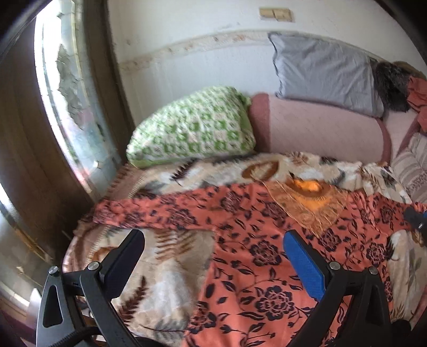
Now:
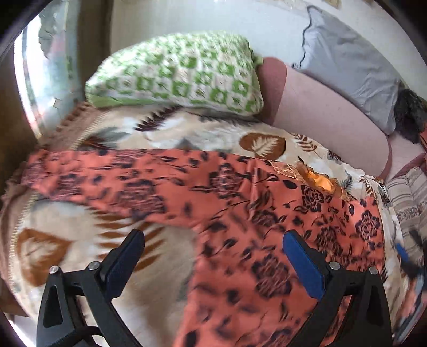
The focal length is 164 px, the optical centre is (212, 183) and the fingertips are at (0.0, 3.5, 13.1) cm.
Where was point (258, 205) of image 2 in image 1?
[254, 212]
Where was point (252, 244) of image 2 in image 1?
[251, 235]
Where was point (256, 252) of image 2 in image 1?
[253, 239]
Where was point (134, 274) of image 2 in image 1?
[178, 256]
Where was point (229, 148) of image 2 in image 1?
[234, 180]
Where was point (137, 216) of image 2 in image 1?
[179, 228]
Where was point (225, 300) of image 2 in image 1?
[231, 266]
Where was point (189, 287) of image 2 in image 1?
[210, 261]
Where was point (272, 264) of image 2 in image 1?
[265, 245]
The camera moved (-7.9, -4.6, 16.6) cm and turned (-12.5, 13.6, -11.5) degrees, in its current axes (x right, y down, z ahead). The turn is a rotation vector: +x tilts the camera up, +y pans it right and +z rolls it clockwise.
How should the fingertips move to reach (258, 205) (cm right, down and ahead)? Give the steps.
In image 1: (254, 212)
Lens distortion: small
Without the rotation = (254, 212) rotated by (12.5, -13.6, 11.5) degrees = (211, 179)
Shift in x = 211 - 258 = -47 px
Pixels from centre = 211 - 212 = -1 px
Depth = (focal length * move right - pixels from centre * move ahead) / shift = (164 * (-7.9) - (-1) * 16.6) / (-47) = (-1295.6 - (-16.6)) / (-47) = -1279 / (-47) = 27.2 cm
Right of the camera ≈ 7.8 cm
Down from the camera ≈ 3.7 cm
Offset = (right, down, depth) - fingertips = (7.8, 3.7, 27.2) - (0.0, 3.5, 13.1) = (7.8, 0.2, 14.1) cm
Would the fingertips close on that exact spot? no
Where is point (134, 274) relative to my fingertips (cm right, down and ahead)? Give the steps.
In image 1: (178, 256)
Lens distortion: too large to triangulate
Depth by eye ≈ 15.2 cm
Right of the camera ≈ -9.0 cm
Down from the camera ≈ 10.5 cm
Offset = (right, down, depth) - fingertips = (-9.0, 10.5, 15.2) - (0.0, 3.5, 13.1) = (-9.0, 7.0, 2.1) cm
Would the fingertips close on that exact spot? no
